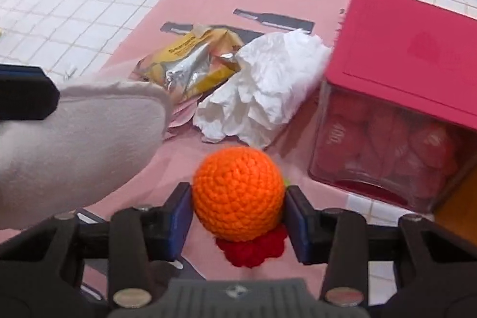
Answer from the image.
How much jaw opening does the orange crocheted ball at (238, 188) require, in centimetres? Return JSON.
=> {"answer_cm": 3}
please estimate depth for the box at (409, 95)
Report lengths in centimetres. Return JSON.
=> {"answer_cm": 20}
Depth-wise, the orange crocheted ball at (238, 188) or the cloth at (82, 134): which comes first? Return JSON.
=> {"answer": "orange crocheted ball"}
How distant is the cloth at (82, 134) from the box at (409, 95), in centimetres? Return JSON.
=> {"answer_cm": 18}
